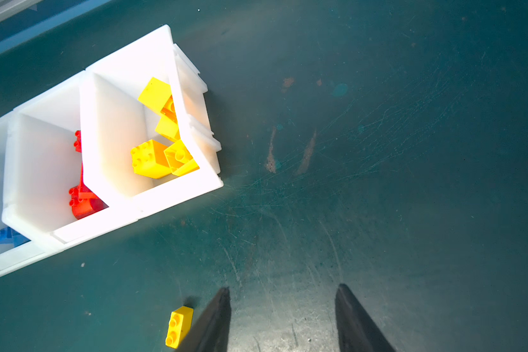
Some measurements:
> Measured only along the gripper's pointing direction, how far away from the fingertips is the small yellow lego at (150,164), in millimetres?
about 182 mm
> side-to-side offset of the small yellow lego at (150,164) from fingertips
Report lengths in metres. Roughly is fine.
left 0.15 m
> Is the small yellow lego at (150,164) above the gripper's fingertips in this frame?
yes
